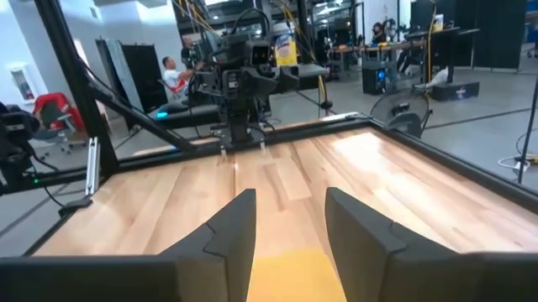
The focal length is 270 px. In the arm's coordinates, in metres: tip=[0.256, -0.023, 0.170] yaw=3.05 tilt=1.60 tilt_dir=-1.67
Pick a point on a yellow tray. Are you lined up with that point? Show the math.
Yellow tray: pixel (290, 277)
Where the gripper would land if it went straight down: below the picture
Error right in the picture ≈ -0.008 m
Error up in the picture ≈ 0.103 m
Picture right, in the arm's axes = (cos(yaw), sin(yaw)) = (cos(3.05), sin(3.05)) = (-0.996, 0.091)
Picture up, in the arm's axes = (-sin(yaw), cos(yaw)) = (-0.091, -0.996)
Move = error right × picture right + error up × picture up = -0.008 × (-0.996, 0.091) + 0.103 × (-0.091, -0.996) = (-0.001, -0.103) m
New position = tip + move = (0.256, -0.023) + (-0.001, -0.103) = (0.255, -0.126) m
Distance to move = √((-0.001)² + (-0.103)²) = 0.103 m
Lined up (within 0.02 m)? 0.103 ≥ 0.02, so no
